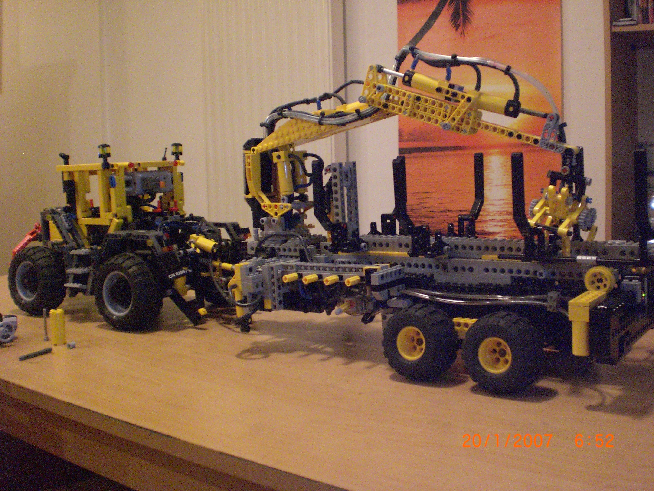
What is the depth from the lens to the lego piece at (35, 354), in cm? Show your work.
Opposite edges: (18, 359), (51, 349)
Actual size across the view ≈ 3.9 cm
Size in the image = √((51 − 18)² + (359 − 349)²) = 34 px
Focal length ≈ 720 px
Distance = focal length × actual size / size in the image = 720 × 3.9 / 34 = 82.6 cm
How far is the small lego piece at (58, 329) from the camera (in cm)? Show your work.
Opposite edges: (56, 308), (58, 345)
Actual size across the view ≈ 4.4 cm
Size in the image = √((58 − 56)² + (345 − 308)²) = 37 px
Distance = focal length × actual size / size in the image = 720 × 4.4 / 37 = 85.6 cm
